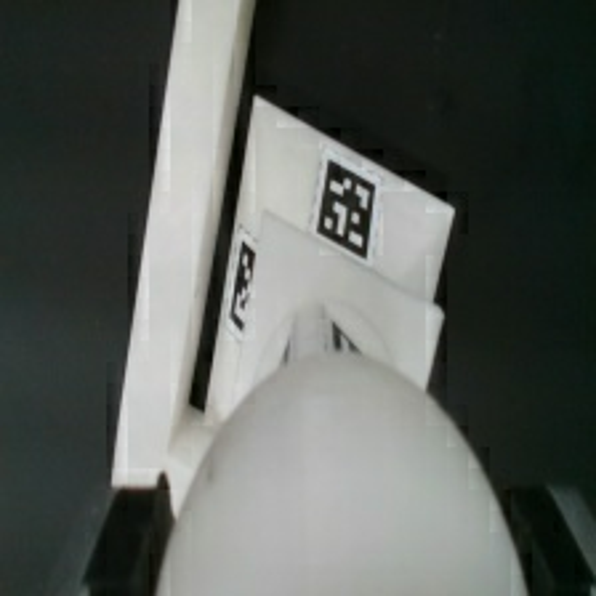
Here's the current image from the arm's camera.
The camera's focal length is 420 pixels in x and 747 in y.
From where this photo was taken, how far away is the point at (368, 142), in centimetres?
18 cm
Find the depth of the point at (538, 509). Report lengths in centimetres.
8 cm
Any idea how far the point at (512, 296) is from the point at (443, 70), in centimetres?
6 cm
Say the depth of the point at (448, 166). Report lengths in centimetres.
18 cm
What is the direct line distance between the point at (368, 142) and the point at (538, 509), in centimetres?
12 cm
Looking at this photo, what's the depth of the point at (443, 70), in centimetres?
17 cm
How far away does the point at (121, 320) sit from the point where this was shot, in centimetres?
19 cm
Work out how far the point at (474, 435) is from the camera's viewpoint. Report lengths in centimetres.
20 cm
